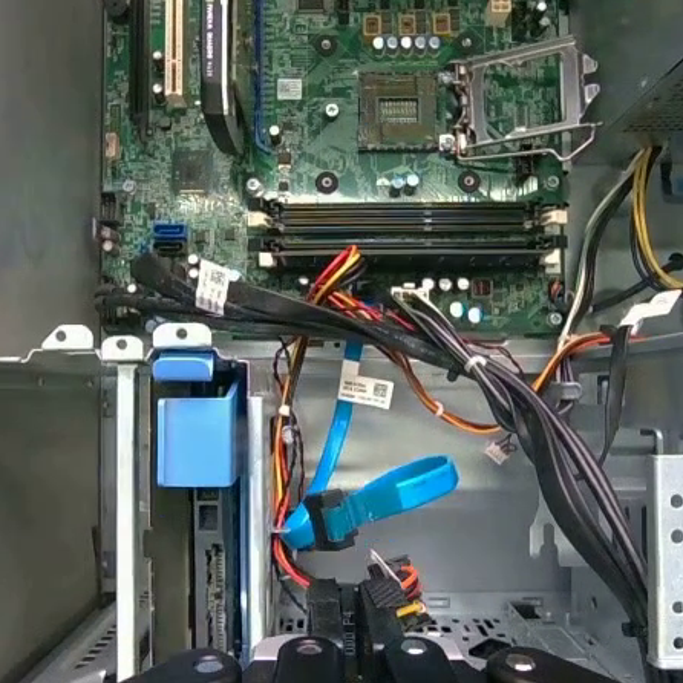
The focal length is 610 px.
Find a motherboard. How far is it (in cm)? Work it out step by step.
Location: (279, 130)
Edges: (103, 168), (562, 168)
Size in the image = 562 − 103 = 459 px
Physical size ≈ 24.4 cm
Distance from the camera = focal length × physical size / size in the image = 610 × 24.4 / 459 = 32.4 cm
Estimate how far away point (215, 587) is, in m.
0.183
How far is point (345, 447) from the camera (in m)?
0.334
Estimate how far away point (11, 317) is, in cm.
21.4
